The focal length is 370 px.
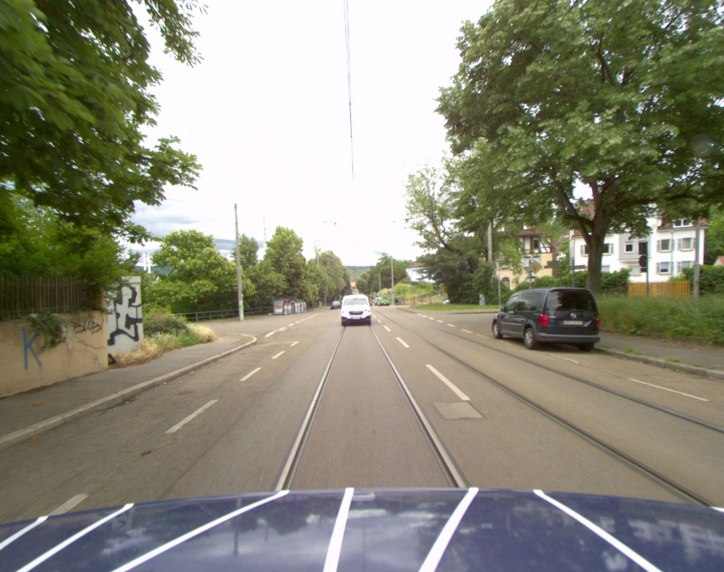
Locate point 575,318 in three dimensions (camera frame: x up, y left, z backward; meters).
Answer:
(-0.90, -5.71, -10.00)

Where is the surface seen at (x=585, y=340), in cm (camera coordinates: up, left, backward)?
(-148, -595, -996)

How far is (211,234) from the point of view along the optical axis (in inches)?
1506

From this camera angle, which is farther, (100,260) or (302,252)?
(302,252)

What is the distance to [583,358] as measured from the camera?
1020 cm

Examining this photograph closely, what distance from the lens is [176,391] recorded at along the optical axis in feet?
25.3

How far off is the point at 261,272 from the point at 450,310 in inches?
921

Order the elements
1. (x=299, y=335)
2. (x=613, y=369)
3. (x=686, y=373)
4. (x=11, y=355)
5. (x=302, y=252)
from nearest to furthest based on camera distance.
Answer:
(x=11, y=355) < (x=686, y=373) < (x=613, y=369) < (x=299, y=335) < (x=302, y=252)

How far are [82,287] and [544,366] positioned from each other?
10423mm

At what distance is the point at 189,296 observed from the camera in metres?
32.5

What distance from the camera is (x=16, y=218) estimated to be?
682 centimetres

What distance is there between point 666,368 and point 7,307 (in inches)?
518

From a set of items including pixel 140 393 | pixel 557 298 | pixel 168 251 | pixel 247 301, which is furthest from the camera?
pixel 247 301

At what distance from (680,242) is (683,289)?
3363 centimetres

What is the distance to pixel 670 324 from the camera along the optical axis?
10.9 metres

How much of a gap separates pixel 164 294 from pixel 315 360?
29014 millimetres

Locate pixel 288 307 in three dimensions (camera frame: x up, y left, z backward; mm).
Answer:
(-2771, 9215, -45579)

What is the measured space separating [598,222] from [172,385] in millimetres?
16827

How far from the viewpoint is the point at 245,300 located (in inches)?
1645

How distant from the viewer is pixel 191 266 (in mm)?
33691

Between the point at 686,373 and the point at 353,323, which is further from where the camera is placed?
the point at 353,323

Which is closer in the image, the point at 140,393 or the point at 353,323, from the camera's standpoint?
the point at 140,393

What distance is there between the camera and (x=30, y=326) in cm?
651
